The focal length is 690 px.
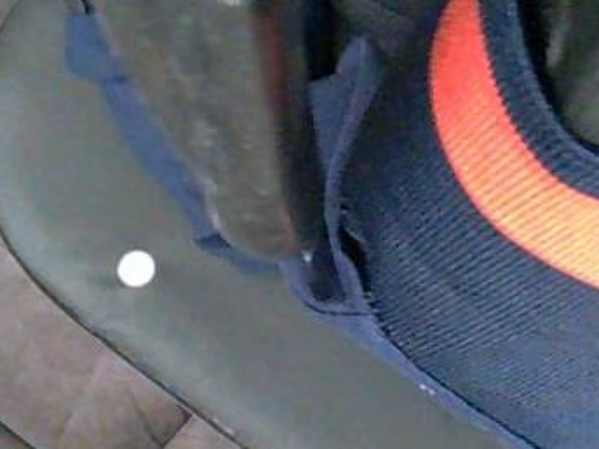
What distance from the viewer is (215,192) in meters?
0.079

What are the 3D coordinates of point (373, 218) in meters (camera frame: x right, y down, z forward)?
(0.010, -0.001, 0.094)

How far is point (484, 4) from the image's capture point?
67mm

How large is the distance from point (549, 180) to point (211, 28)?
0.035 meters

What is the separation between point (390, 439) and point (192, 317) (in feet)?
0.412

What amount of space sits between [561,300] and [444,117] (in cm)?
2.8

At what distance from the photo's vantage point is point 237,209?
0.081 m

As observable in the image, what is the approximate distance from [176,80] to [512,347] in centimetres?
5.7

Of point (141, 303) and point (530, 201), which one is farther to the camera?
point (141, 303)

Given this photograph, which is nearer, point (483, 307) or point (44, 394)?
point (483, 307)

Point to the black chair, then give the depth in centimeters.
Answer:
(91,199), 38.2 centimeters

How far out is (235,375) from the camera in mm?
371

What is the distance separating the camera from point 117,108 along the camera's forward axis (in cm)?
34.5

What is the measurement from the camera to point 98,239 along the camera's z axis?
38.0 centimetres

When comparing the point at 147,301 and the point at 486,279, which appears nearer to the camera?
the point at 486,279

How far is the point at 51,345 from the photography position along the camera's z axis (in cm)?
83.5

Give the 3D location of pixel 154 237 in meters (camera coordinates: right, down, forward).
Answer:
(-0.075, 0.007, 0.377)

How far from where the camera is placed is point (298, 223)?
0.081 m
